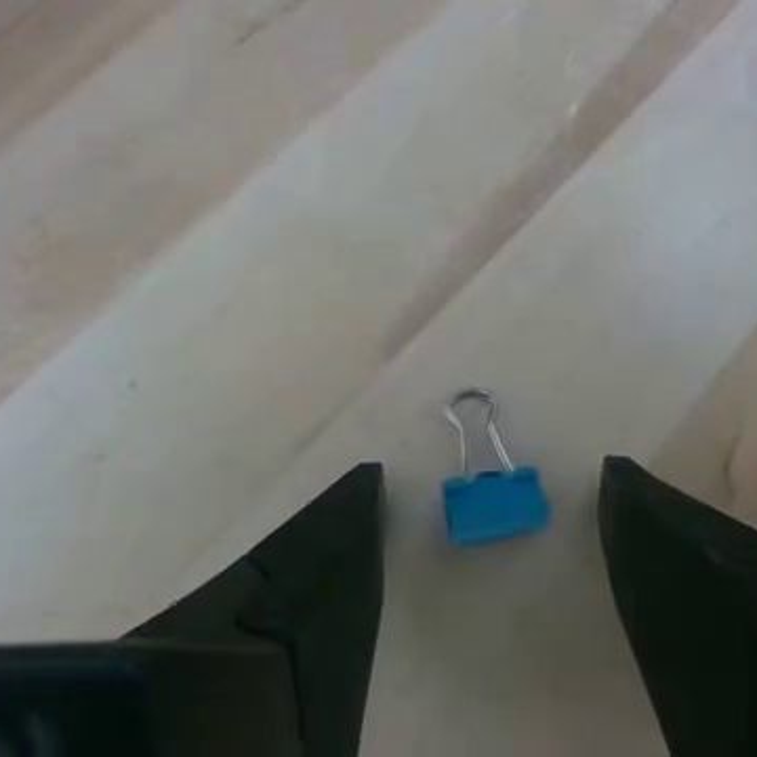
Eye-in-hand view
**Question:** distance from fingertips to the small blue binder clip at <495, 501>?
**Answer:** 10 mm

